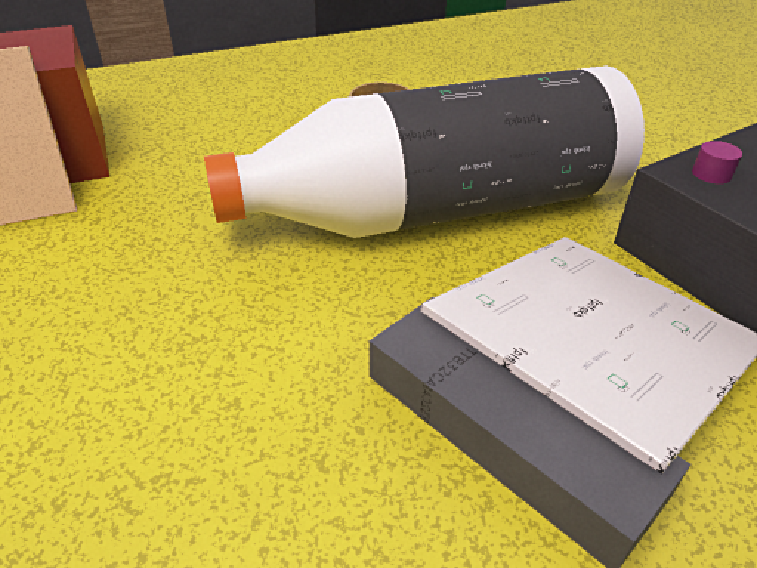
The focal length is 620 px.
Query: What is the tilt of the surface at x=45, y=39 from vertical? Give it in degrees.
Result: Around 90 degrees
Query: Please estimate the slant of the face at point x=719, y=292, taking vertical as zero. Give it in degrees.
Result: Around 0 degrees
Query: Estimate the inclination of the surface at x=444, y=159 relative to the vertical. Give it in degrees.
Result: Around 28 degrees
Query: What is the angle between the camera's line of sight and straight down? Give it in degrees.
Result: Around 49 degrees
